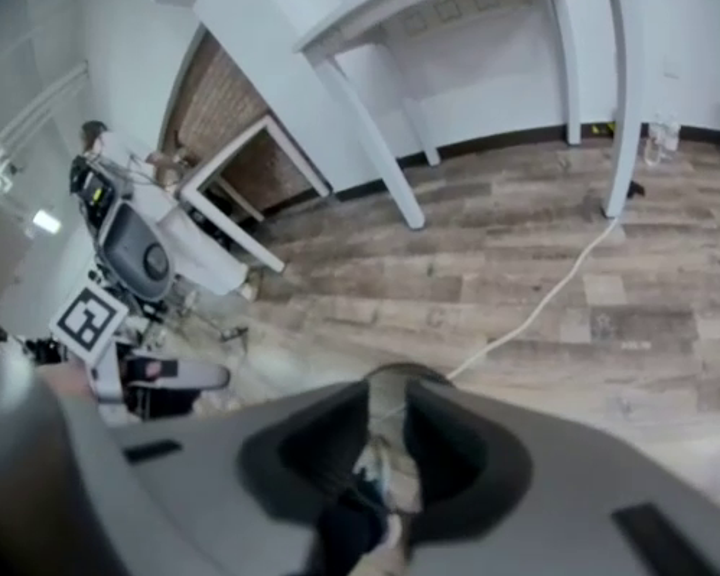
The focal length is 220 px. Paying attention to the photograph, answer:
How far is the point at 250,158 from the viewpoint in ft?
5.32

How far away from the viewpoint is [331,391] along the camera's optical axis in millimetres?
93

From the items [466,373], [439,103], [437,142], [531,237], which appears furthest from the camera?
[437,142]

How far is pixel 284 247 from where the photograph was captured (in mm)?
1562

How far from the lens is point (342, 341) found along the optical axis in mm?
800

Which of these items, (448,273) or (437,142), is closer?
(448,273)

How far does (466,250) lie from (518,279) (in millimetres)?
212

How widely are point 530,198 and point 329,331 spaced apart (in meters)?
0.95

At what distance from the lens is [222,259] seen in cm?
118.9

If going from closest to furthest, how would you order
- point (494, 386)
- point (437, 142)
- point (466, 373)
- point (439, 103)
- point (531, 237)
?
point (494, 386), point (466, 373), point (531, 237), point (439, 103), point (437, 142)

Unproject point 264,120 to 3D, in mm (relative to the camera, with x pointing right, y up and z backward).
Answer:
(-655, 1088, -1156)

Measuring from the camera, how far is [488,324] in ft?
1.76

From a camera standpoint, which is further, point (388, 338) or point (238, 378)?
point (238, 378)

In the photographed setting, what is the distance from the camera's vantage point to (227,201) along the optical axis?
7.406 ft

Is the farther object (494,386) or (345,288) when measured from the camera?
(345,288)

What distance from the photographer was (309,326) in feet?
3.11

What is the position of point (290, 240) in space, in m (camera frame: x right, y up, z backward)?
(-0.521, 0.352, -1.570)

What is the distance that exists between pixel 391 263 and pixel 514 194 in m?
0.58

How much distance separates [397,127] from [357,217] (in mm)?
559

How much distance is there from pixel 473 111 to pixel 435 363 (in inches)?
44.40

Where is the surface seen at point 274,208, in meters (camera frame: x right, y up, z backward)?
(-0.919, 0.835, -2.165)

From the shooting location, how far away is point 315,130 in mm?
1009

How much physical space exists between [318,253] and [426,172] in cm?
77.5
